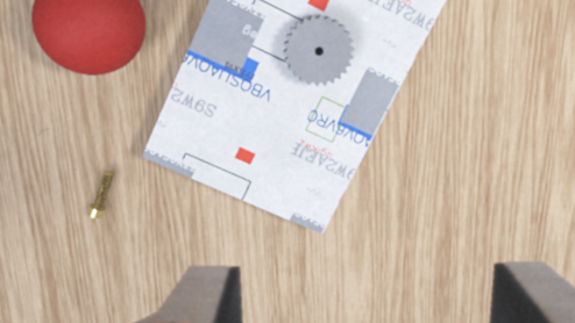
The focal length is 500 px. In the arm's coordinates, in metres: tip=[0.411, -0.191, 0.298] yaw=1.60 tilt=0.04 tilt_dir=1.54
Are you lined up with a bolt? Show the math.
Bolt: pixel (100, 196)
Where the gripper would land: (305, 87)
Error right in the image ≈ -0.162 m
Error up in the image ≈ -0.087 m
Image right, in the arm's axes = (cos(yaw), sin(yaw)) = (cos(1.60), sin(1.60)) = (-0.029, 1.000)
Image up, in the arm's axes = (-sin(yaw), cos(yaw)) = (-1.000, -0.029)
Move = error right × image right + error up × image up = -0.162 × (-0.029, 1.000) + (-0.087) × (-1.000, -0.029) = (0.092, -0.159) m
Target = tip + move = (0.411, -0.191) + (0.092, -0.159) = (0.503, -0.350) m
Length of the move = √(0.092² + (-0.159)²) = 0.184 m
Lined up (within 0.02 m)? 0.184 ≥ 0.02, so no
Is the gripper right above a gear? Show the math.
Gear: pixel (329, 55)
Where the gripper would land: (305, 87)
Error right in the image ≈ 0.016 m
Error up in the image ≈ 0.026 m
Image right, in the arm's axes = (cos(yaw), sin(yaw)) = (cos(1.60), sin(1.60)) = (-0.029, 1.000)
Image up, in the arm's axes = (-sin(yaw), cos(yaw)) = (-1.000, -0.029)
Move = error right × image right + error up × image up = 0.016 × (-0.029, 1.000) + 0.026 × (-1.000, -0.029) = (-0.026, 0.015) m
Target = tip + move = (0.411, -0.191) + (-0.026, 0.015) = (0.385, -0.176) m
Length of the move = √((-0.026)² + 0.015²) = 0.030 m
Lined up (within 0.02 m)? 0.030 ≥ 0.02, so no
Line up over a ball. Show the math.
Ball: pixel (89, 21)
Where the gripper would land: (305, 87)
Error right in the image ≈ -0.134 m
Error up in the image ≈ 0.050 m
Image right, in the arm's axes = (cos(yaw), sin(yaw)) = (cos(1.60), sin(1.60)) = (-0.029, 1.000)
Image up, in the arm's axes = (-sin(yaw), cos(yaw)) = (-1.000, -0.029)
Move = error right × image right + error up × image up = -0.134 × (-0.029, 1.000) + 0.050 × (-1.000, -0.029) = (-0.046, -0.135) m
Target = tip + move = (0.411, -0.191) + (-0.046, -0.135) = (0.365, -0.326) m
Length of the move = √((-0.046)² + (-0.135)²) = 0.143 m
Lined up before the move (within 0.02 m)? 0.143 ≥ 0.02, so no
